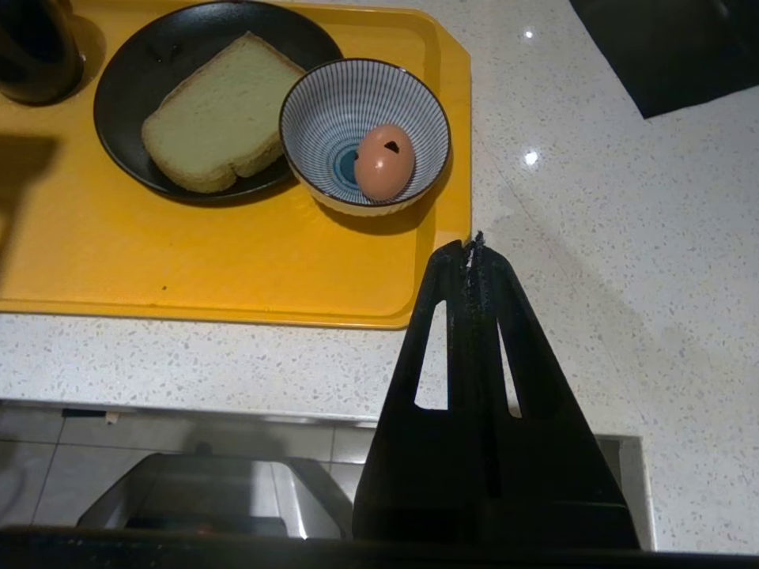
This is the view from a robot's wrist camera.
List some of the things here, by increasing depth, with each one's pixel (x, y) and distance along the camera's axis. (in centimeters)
1. brown egg: [384, 162], 34.4 cm
2. striped bowl: [324, 118], 36.7 cm
3. bread slice: [220, 124], 38.9 cm
4. black plate: [168, 50], 43.2 cm

